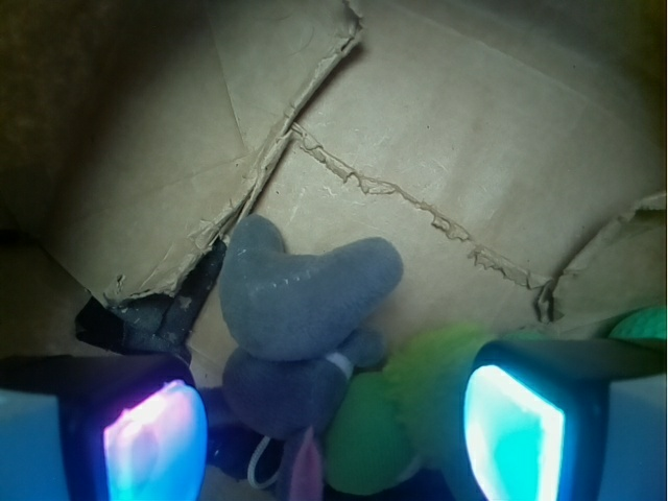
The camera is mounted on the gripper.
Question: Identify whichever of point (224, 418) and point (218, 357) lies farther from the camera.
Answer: point (218, 357)

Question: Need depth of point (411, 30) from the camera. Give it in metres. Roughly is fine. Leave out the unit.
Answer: 0.12

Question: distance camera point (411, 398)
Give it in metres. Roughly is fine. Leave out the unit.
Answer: 0.09

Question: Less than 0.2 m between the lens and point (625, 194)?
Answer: Yes

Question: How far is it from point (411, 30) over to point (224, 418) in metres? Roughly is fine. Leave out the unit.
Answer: 0.15

